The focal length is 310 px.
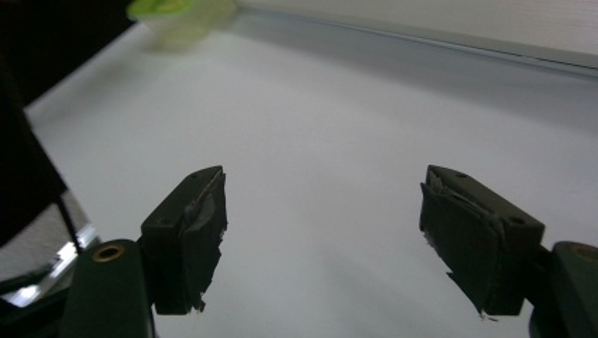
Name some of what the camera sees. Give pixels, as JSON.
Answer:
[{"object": "green container", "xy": [169, 11]}]

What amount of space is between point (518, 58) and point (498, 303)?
214 millimetres

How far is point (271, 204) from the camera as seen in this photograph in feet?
0.730

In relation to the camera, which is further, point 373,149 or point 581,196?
point 373,149

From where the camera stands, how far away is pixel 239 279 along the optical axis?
0.653 ft

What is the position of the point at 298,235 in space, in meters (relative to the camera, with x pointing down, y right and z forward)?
(0.045, 0.000, 0.203)

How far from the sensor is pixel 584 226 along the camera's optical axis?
154 mm

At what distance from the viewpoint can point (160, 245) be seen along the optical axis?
0.224ft

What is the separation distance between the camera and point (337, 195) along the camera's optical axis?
0.210m

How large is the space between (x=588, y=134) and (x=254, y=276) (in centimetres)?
21.7

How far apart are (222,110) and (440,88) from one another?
19.4 centimetres

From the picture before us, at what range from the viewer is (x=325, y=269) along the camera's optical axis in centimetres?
18.5

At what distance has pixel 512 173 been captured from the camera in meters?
0.180

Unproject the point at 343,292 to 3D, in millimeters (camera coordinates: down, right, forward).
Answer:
(71, 26, 175)

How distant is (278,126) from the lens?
0.863ft

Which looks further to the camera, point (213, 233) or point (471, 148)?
point (471, 148)

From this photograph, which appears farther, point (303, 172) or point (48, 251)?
point (48, 251)

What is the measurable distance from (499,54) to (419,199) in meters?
0.130
